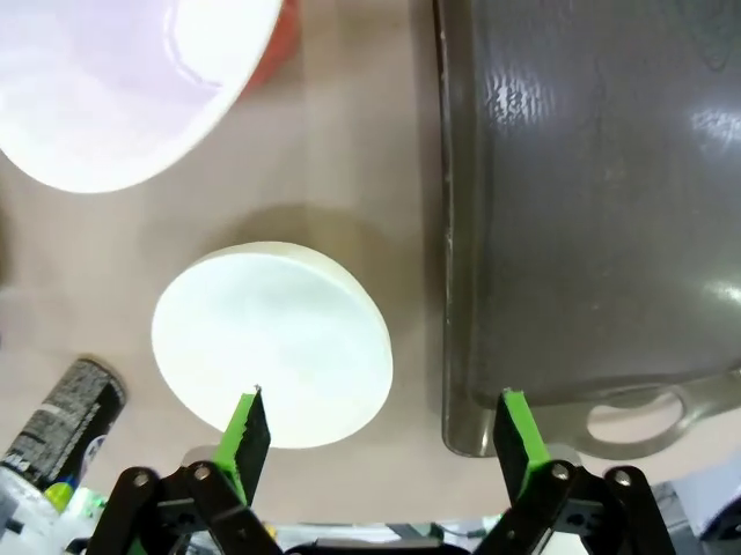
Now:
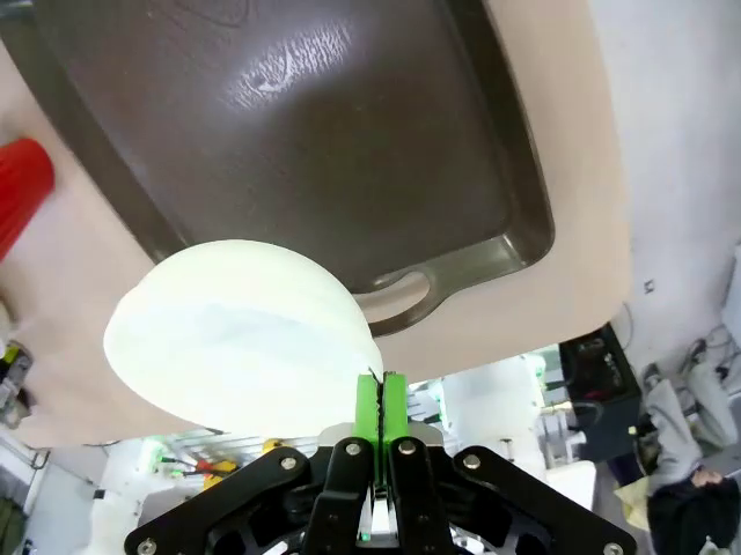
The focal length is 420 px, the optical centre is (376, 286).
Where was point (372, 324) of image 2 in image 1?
[627, 444]
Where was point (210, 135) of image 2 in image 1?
[622, 160]
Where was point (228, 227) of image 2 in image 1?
[552, 285]
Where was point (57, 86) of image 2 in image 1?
out of view
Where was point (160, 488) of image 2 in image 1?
[87, 535]
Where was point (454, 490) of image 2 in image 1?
on the gripper
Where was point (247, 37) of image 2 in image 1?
[712, 86]
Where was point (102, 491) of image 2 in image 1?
[18, 523]
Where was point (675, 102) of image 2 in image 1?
hidden
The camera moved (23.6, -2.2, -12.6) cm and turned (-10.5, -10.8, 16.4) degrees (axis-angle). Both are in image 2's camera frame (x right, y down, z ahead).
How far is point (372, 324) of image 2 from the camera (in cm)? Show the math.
Same point in image 1: (627, 444)
Lens distortion: too large to triangulate
Depth by eye ≈ 33.6 cm
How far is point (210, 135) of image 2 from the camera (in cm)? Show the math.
Same point in image 1: (622, 160)
Lens distortion: too large to triangulate
Depth by eye ≈ 25.9 cm
